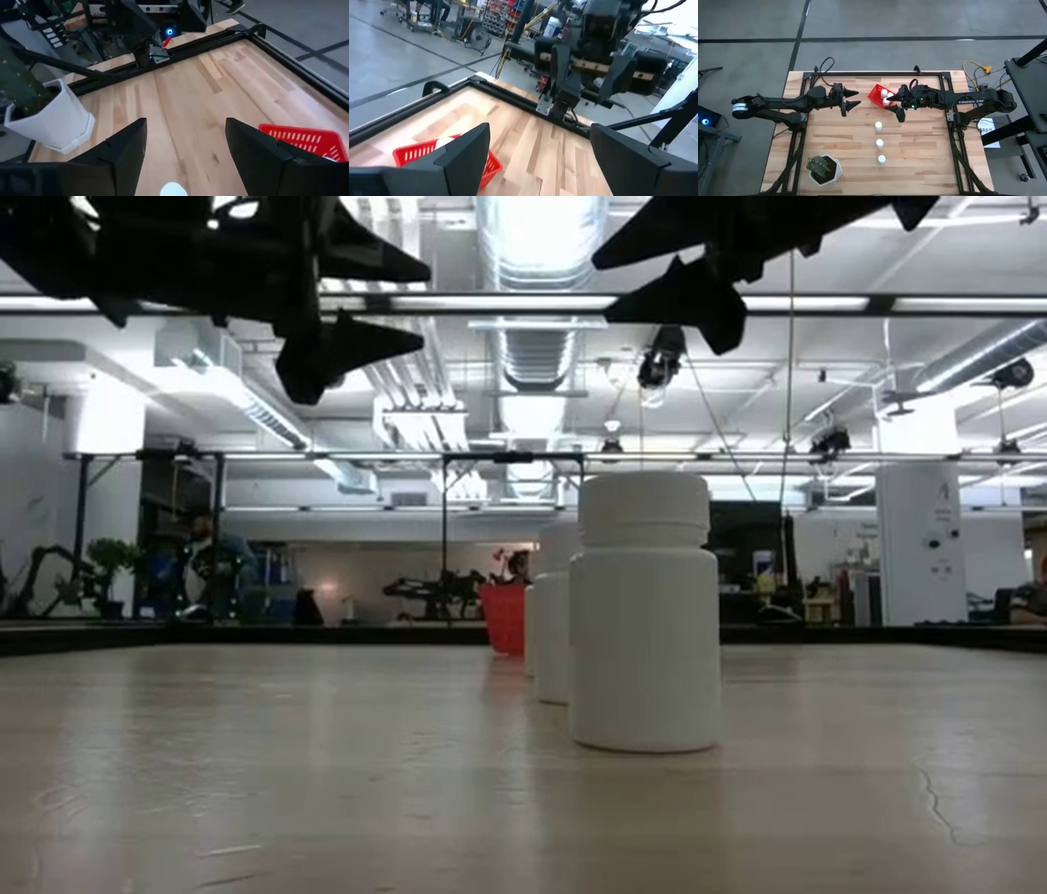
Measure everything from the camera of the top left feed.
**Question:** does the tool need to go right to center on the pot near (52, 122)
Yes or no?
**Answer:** no

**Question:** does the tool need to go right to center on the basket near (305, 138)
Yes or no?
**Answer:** yes

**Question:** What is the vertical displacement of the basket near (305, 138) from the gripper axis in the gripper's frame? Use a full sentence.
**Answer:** According to the wrist camera, the basket near (305, 138) sits relative to the claw's center line at 11.3 cm down.

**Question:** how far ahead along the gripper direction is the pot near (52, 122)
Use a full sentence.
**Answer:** The forward offset of the pot near (52, 122) from the gripper's fingertips along the gripper's axis is 23.5 cm.

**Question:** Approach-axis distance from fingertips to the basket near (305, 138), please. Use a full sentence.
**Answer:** To be level with the basket near (305, 138), the gripper must still advance 15.5 cm.

